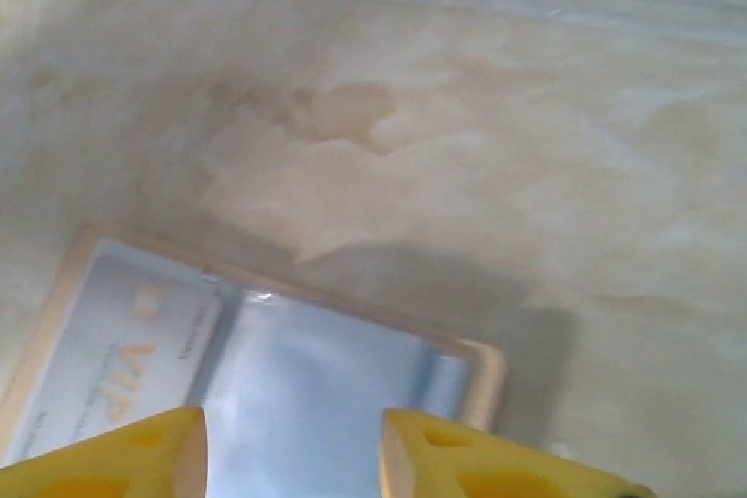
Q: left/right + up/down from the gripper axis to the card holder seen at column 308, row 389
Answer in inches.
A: The gripper should go 0.2 in to the right and 2.1 in down.
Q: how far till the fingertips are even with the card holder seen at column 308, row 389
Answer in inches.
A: 2.7 in more.
